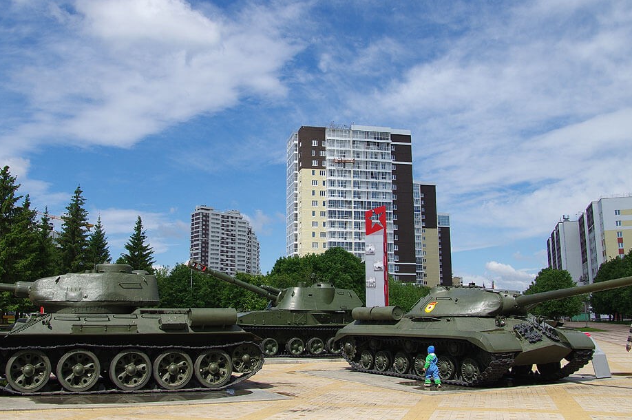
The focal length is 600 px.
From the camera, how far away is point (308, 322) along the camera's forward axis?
2375cm

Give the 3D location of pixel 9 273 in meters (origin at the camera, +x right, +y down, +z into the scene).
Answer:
(-22.02, 4.56, 41.93)

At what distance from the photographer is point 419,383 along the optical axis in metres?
16.0

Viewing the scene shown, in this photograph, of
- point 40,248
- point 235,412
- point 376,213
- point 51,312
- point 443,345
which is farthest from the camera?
point 40,248

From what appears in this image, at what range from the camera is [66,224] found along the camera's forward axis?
5326cm

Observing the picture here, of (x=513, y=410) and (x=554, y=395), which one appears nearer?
(x=513, y=410)

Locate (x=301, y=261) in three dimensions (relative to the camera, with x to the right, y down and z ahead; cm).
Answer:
(-176, 588, 6918)

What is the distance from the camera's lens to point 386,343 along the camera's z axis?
18066mm

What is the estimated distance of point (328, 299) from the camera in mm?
24540

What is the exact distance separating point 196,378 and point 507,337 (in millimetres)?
7391

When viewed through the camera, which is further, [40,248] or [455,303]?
[40,248]

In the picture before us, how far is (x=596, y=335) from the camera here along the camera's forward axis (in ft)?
165

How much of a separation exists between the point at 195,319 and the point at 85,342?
2340 millimetres

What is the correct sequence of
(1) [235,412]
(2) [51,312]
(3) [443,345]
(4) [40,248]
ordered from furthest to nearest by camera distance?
(4) [40,248] > (3) [443,345] > (2) [51,312] > (1) [235,412]

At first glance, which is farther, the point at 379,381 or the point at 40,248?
the point at 40,248

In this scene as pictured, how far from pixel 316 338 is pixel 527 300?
32.1 feet

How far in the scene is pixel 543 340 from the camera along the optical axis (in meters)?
15.5

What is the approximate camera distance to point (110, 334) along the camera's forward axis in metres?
12.4

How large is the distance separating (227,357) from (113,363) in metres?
2.54

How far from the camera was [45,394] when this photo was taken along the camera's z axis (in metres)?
12.0

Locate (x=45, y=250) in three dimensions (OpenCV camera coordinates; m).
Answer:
(-22.18, 3.32, 47.84)

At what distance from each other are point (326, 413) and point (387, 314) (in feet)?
23.3

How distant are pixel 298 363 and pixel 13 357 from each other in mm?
11428
